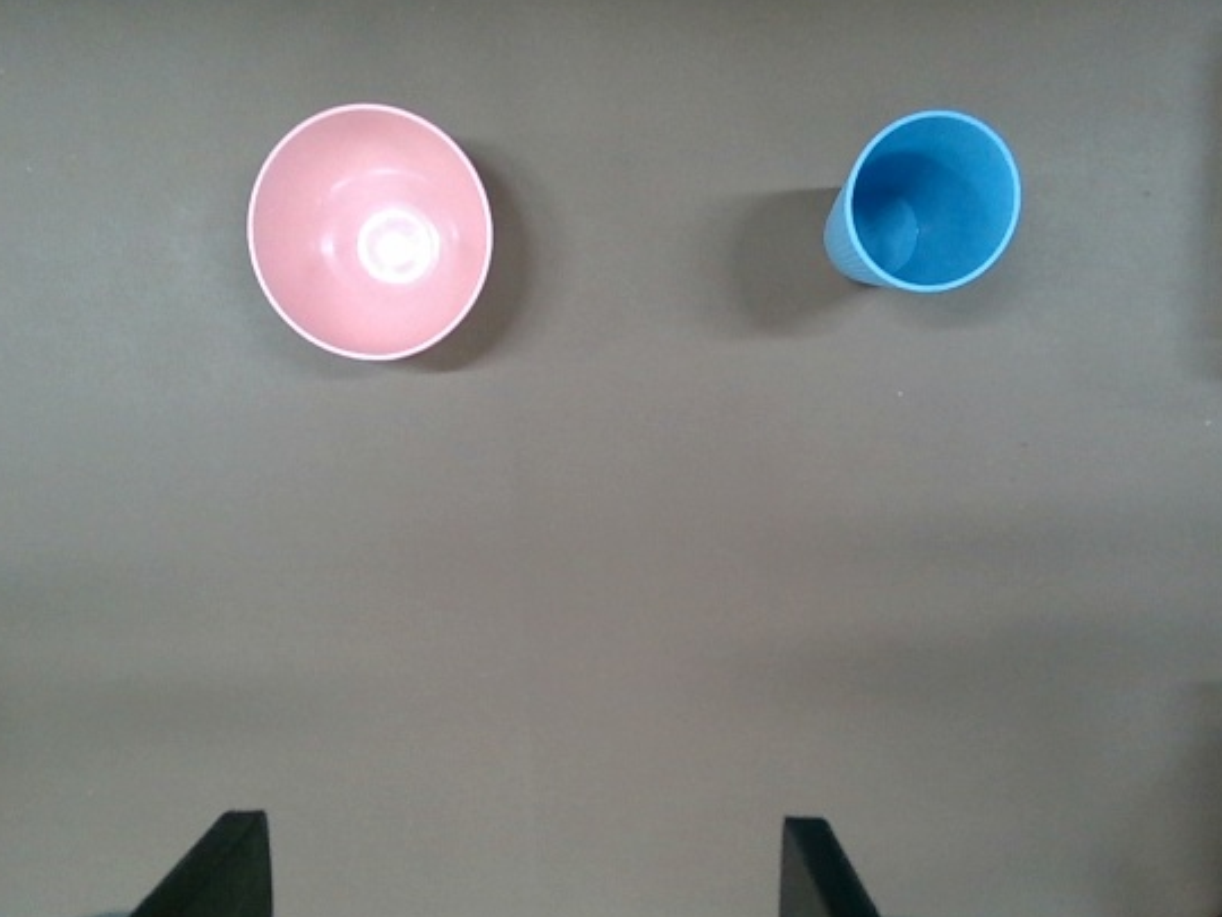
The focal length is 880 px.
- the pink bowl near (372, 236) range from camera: 52 centimetres
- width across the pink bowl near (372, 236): 13 centimetres
